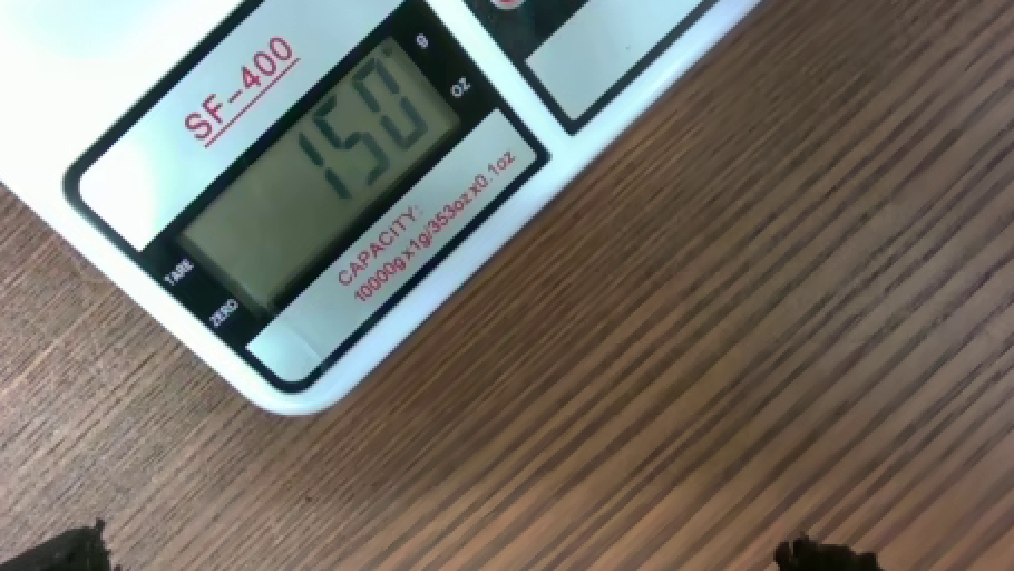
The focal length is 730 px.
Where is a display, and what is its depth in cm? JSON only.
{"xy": [342, 157], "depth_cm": 12.9}
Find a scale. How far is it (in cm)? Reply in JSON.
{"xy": [288, 101], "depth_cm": 12.5}
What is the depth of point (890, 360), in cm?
17.5
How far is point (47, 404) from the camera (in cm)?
14.8
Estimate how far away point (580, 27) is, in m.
0.133
